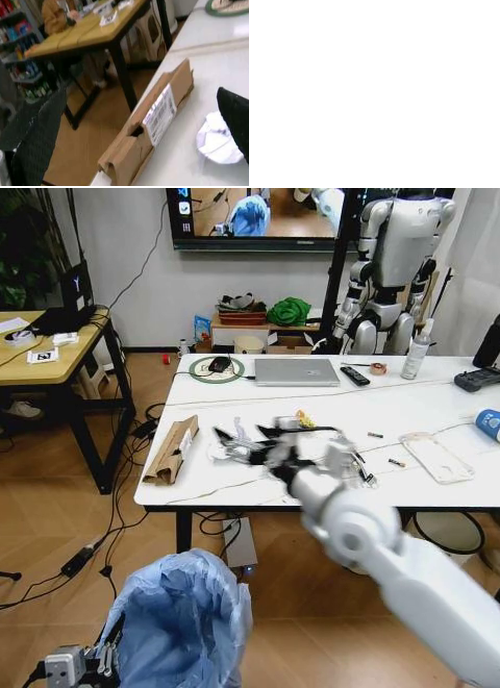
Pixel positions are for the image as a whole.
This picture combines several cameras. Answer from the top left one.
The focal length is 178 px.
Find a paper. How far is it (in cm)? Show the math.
Pixel: (216, 140)
Edges: (204, 122), (227, 164)
Apparent span = √((227 − 204)² + (164 − 122)²) = 48 px
Real span ≈ 6.9 cm
Distance from the camera = focal length × real span ÷ apparent span = 178 × 6.9 ÷ 48 = 25.6 cm
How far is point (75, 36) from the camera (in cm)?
129.7
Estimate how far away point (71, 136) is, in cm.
183.3
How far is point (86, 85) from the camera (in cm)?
230.9
